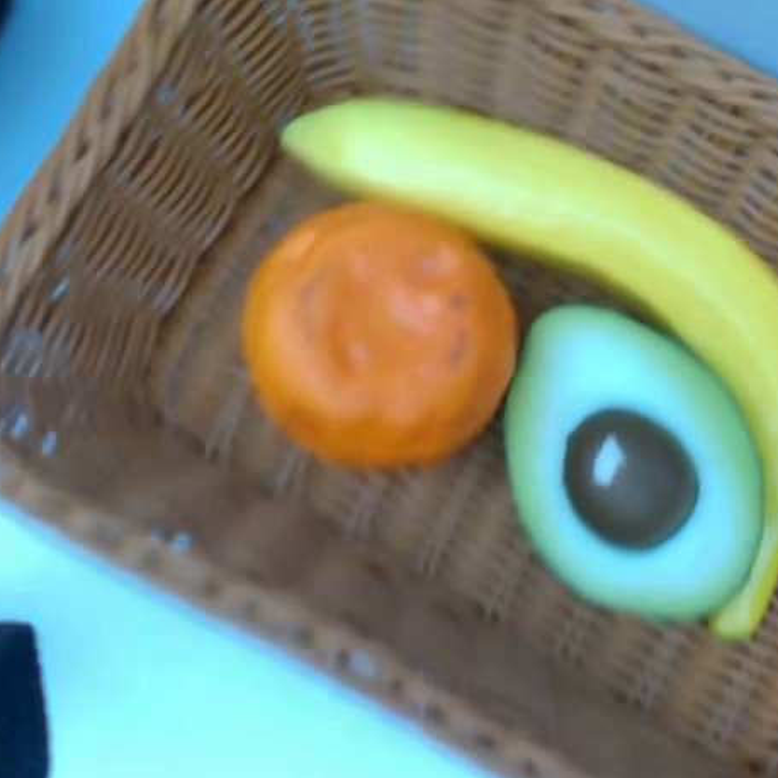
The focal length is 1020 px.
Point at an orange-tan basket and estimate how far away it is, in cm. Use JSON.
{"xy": [85, 267], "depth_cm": 27.1}
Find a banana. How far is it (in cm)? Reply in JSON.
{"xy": [593, 209], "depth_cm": 27.7}
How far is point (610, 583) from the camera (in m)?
0.267
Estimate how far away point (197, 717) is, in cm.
30.6
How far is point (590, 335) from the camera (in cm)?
27.6
